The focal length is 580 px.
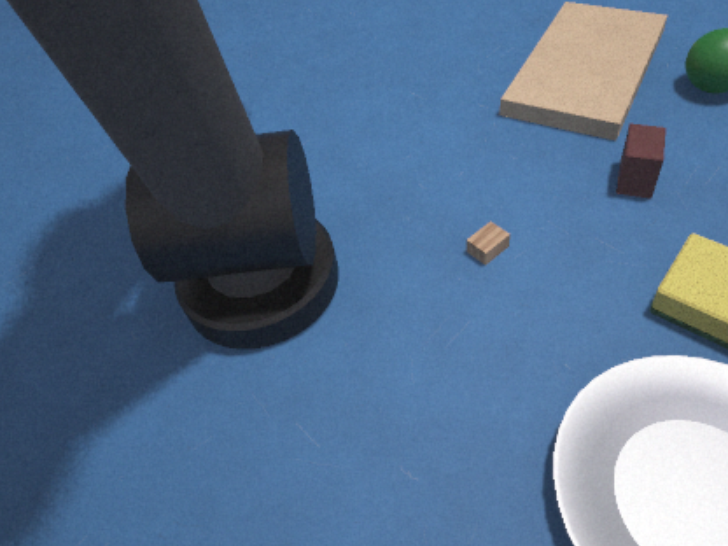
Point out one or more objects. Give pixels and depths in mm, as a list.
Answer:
- ball [721, 60]: 565 mm
- box [585, 70]: 631 mm
- block [641, 160]: 499 mm

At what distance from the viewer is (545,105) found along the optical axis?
60.0 cm

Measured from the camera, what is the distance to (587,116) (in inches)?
22.86

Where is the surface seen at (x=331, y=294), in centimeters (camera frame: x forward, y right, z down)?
(49.9, -2.8, 1.8)

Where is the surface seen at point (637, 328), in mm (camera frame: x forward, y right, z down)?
(448, 213, 42)

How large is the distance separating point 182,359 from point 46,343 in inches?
5.11

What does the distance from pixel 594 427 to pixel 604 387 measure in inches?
1.14

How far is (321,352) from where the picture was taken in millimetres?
475

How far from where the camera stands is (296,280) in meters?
0.479

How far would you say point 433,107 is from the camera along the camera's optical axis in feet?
2.172

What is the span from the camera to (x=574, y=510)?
1.170ft

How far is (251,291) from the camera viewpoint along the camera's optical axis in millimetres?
470

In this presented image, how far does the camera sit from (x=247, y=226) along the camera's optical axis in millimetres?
403
